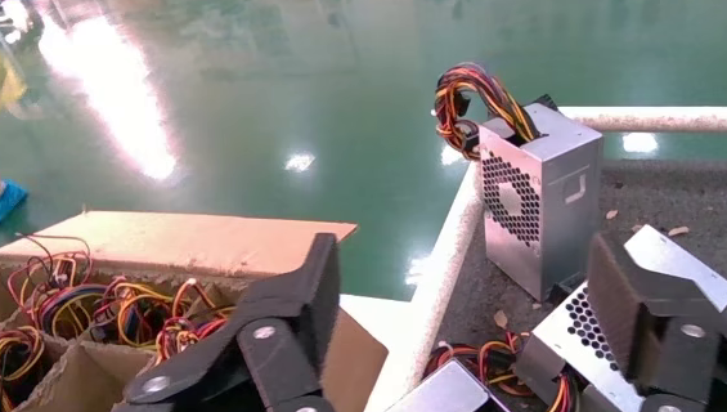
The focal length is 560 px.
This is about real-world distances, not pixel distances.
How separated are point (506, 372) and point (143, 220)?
474 mm

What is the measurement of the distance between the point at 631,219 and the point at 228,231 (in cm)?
44.3

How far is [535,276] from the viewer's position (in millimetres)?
503

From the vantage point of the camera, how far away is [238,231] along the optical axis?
25.33 inches

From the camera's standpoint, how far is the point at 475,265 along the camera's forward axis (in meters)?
0.570

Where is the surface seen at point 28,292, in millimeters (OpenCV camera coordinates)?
(-331, 88, 593)

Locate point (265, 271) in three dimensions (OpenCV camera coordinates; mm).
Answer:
(-90, 62, 538)

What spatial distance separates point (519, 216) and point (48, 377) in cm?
42.6

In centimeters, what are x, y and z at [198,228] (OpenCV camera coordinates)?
(-18.4, 2.6, 65.9)

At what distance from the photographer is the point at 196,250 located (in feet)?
1.957

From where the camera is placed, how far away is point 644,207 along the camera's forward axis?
1.932 ft

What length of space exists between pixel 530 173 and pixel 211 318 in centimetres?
30.9

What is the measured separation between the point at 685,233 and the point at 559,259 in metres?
0.160

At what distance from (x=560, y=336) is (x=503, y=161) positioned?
166 millimetres

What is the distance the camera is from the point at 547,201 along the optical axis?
456 millimetres

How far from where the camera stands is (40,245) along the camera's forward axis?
66.9 cm

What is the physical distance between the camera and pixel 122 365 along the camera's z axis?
0.513 meters

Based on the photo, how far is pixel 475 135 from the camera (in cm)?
54.1
